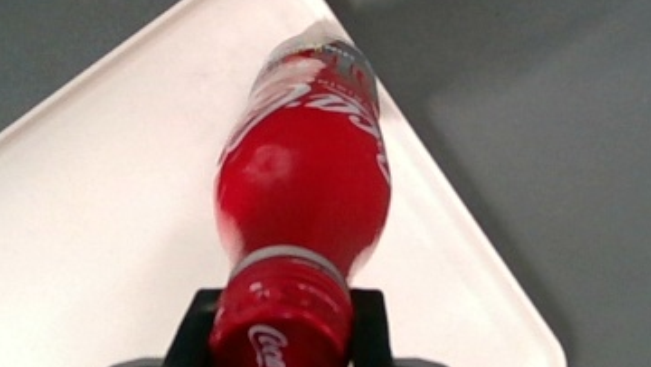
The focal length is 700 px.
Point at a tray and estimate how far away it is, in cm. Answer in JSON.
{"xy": [44, 254], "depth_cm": 34.6}
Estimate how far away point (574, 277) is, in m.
0.330
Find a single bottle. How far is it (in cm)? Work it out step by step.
Position in the image: (301, 172)
Edge pixels: (217, 223), (382, 230)
Size in the image = √((382 − 217)² + (230 − 223)²) = 165 px
Physical size ≈ 4.1 cm
Depth = focal length × physical size / size in the image = 700 × 4.1 / 165 = 17.4 cm
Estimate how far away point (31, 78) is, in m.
0.324
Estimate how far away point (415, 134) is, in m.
0.315
